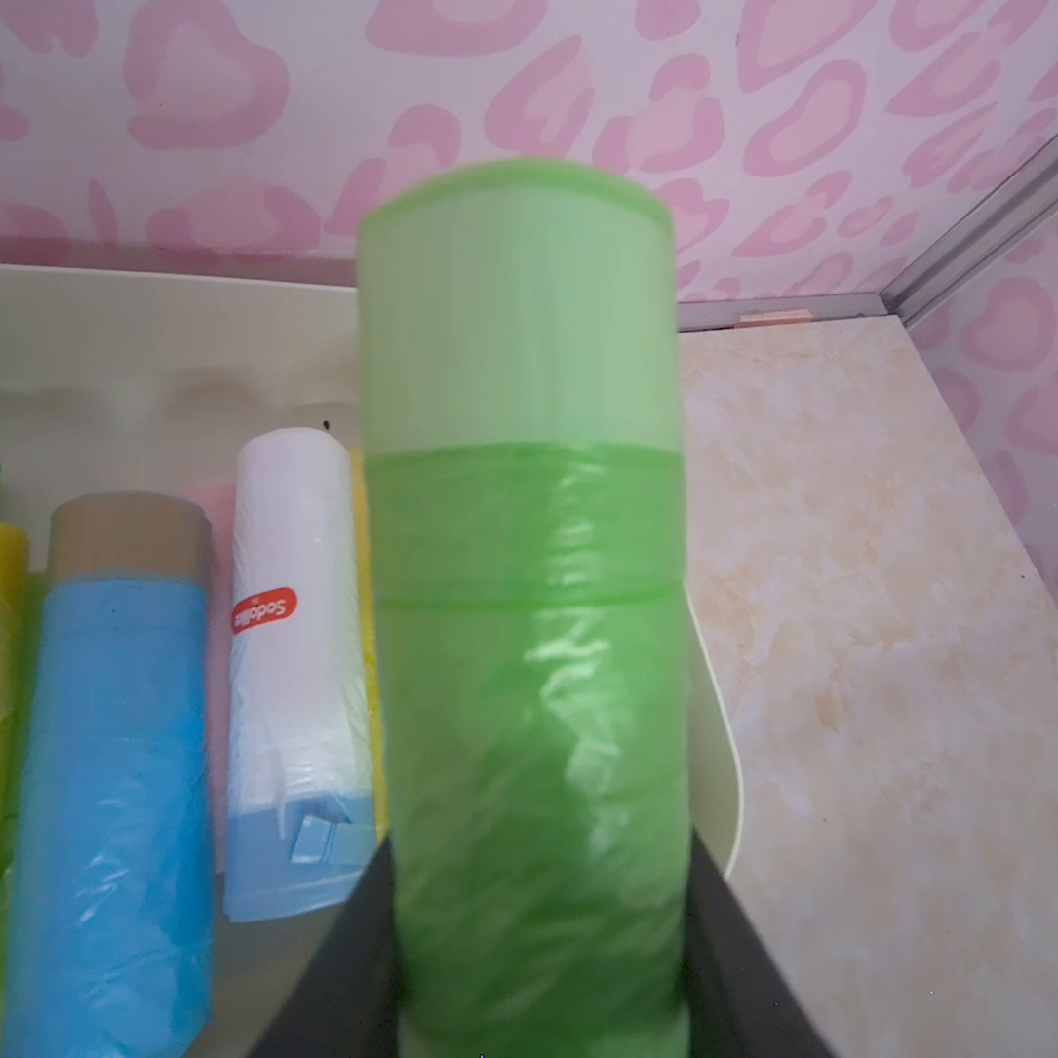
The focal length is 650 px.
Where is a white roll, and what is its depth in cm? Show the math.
Position in the image: (300, 698)
Opposite edges: (300, 801), (308, 429)
Size in the image = √((308 − 300)² + (801 − 429)²) = 372 px
True size ≈ 11.6 cm
Distance from the camera = focal length × true size ÷ size in the image = 650 × 11.6 ÷ 372 = 20.3 cm
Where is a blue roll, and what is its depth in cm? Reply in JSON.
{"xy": [111, 873], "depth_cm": 17.7}
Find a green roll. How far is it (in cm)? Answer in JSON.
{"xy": [521, 389], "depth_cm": 5.5}
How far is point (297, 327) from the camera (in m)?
0.290
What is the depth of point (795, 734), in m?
0.358
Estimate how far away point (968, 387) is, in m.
0.565
